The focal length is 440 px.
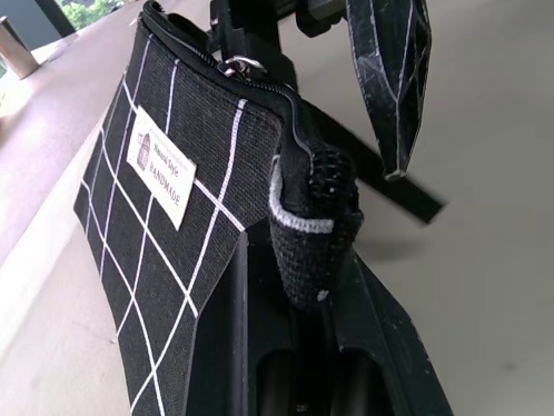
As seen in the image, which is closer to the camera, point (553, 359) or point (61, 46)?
point (553, 359)

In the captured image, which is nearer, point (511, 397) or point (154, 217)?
point (511, 397)

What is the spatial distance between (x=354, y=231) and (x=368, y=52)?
0.065 m

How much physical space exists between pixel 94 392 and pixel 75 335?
0.033m

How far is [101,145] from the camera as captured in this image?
21.0 centimetres

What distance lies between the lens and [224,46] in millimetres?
143

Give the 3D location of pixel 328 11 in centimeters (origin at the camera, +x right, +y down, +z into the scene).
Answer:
(1.7, -6.7, 15.0)

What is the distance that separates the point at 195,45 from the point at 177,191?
0.049 m

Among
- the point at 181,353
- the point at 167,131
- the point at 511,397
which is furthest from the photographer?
the point at 167,131

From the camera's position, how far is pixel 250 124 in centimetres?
11.0

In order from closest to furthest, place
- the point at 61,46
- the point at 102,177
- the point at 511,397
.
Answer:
the point at 511,397 < the point at 102,177 < the point at 61,46

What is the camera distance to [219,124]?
0.397 feet

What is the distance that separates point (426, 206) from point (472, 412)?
0.213ft

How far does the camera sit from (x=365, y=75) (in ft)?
0.368

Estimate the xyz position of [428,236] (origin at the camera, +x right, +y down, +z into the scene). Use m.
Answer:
(0.049, 0.009, 0.145)

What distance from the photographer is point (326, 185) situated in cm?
6.3

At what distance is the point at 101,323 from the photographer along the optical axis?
0.570 feet

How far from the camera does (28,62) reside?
0.558 m

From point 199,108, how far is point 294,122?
0.157ft

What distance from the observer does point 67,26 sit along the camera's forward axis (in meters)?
0.955

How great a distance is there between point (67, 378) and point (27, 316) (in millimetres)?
53

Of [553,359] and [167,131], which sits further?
[167,131]

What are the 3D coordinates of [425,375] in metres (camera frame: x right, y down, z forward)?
(0.021, 0.024, 0.062)
